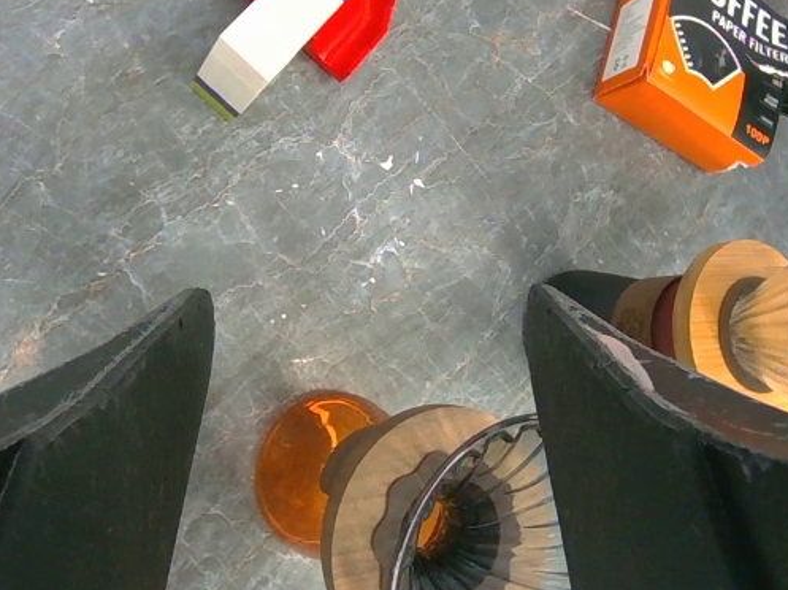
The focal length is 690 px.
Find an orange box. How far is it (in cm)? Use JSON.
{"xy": [693, 75], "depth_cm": 49.7}
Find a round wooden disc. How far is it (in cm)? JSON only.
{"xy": [731, 262], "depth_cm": 35.6}
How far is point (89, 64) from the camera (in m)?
0.37
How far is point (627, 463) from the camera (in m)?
0.09
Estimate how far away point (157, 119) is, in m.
0.38
